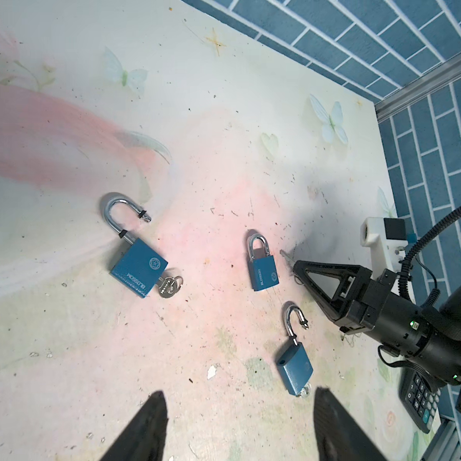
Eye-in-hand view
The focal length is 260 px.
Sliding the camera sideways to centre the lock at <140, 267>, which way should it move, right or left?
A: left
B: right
A
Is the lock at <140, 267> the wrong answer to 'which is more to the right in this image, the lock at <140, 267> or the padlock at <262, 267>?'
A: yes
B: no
A
